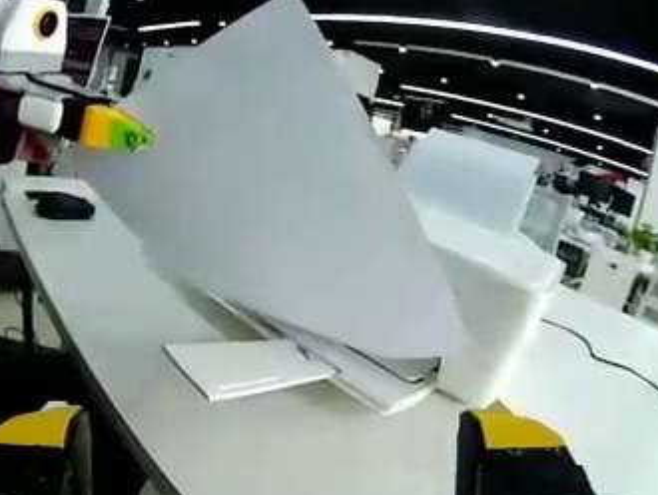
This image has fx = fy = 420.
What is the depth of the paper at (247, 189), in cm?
29.5
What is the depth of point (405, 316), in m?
0.286
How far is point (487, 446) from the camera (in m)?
0.080
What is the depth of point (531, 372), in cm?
44.3
